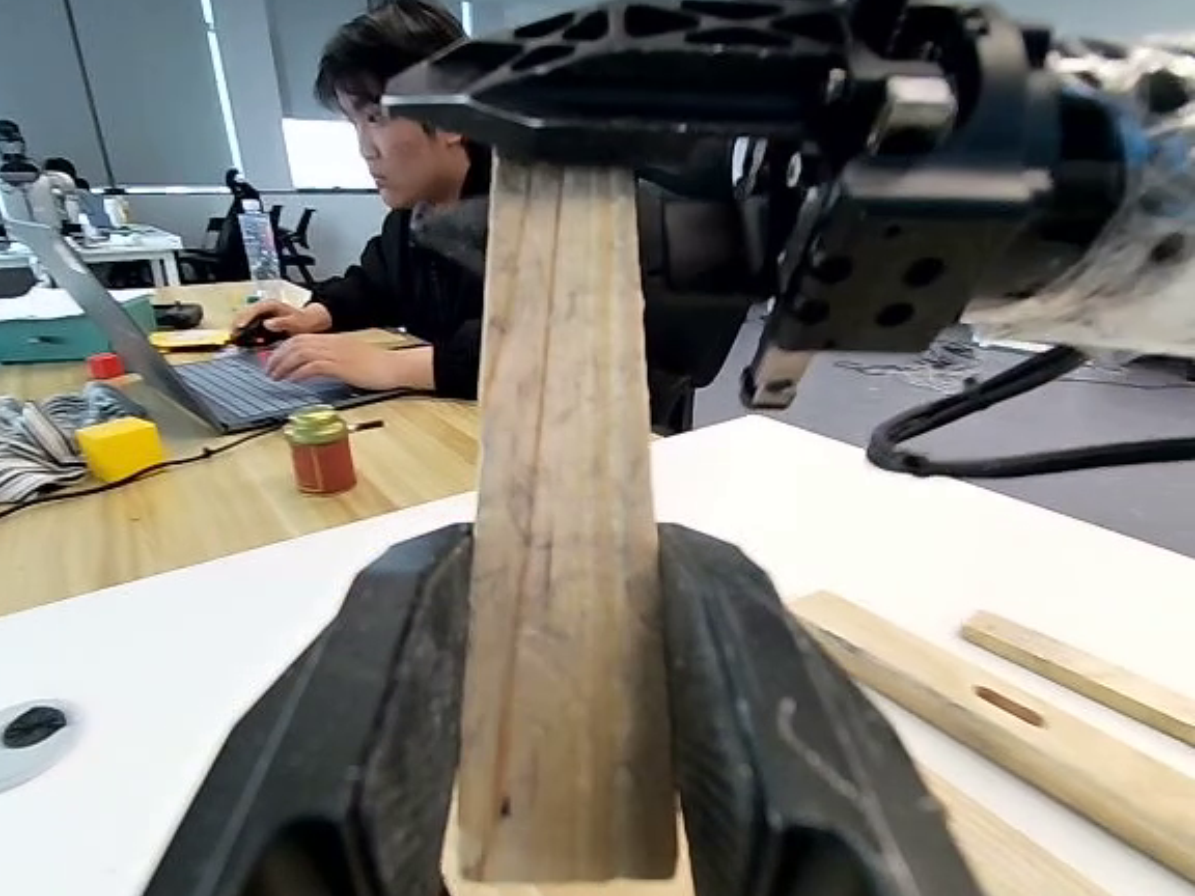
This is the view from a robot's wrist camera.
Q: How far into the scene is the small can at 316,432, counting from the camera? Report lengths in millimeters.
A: around 541 mm
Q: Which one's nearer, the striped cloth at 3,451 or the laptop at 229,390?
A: the striped cloth
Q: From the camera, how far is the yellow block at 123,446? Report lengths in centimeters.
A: around 57.0 cm
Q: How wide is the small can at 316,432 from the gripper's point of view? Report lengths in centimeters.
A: around 4.9 cm
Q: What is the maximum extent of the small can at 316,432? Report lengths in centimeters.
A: around 7.6 cm
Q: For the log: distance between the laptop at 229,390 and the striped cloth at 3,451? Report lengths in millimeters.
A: around 261 mm
